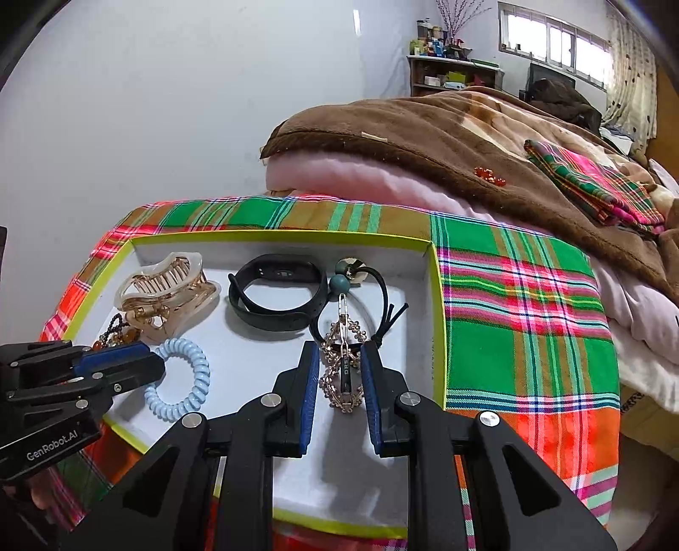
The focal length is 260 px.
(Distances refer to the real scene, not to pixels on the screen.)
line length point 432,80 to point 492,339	2261 millimetres
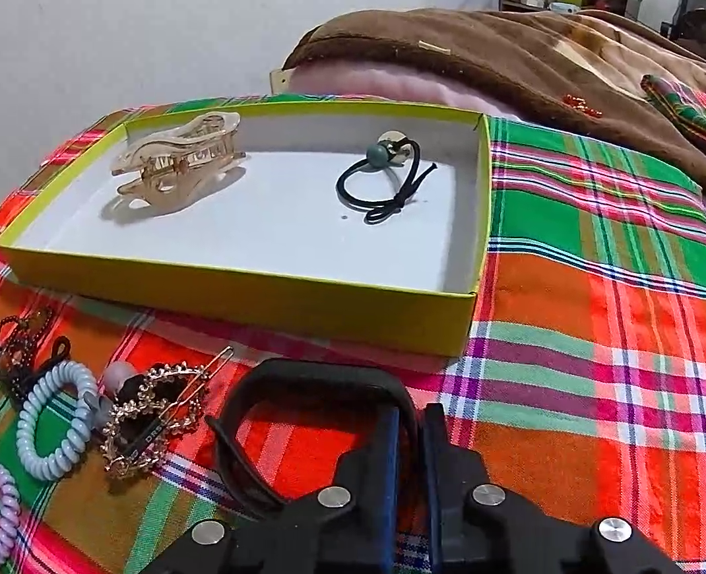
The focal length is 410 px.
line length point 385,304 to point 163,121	253 millimetres
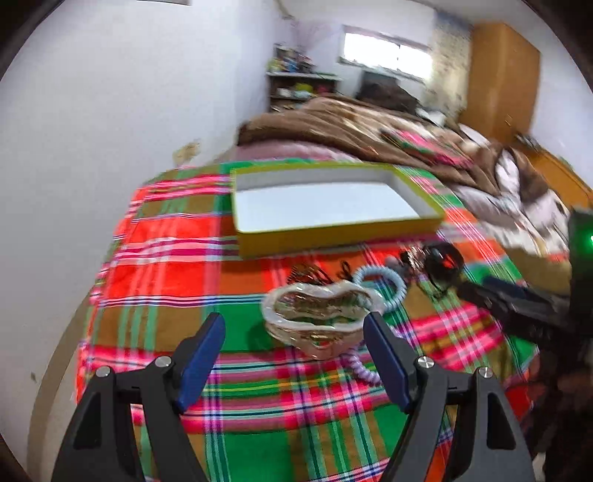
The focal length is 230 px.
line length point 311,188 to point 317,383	271 millimetres
